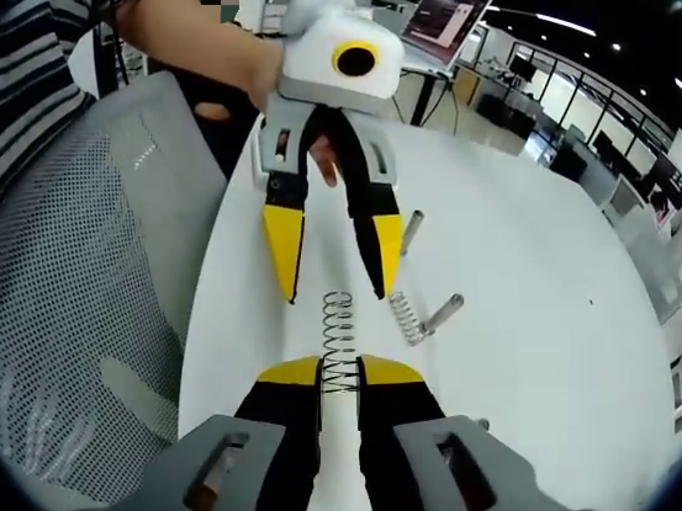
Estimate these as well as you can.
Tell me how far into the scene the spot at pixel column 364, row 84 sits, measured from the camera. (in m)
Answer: Around 0.135 m.
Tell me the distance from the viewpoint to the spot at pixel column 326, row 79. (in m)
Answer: Around 0.130 m.
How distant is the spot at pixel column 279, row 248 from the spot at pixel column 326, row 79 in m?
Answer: Around 0.104 m.
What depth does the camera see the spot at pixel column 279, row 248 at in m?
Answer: Around 0.133 m.
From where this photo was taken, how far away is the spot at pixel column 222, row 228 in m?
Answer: Around 0.262 m.
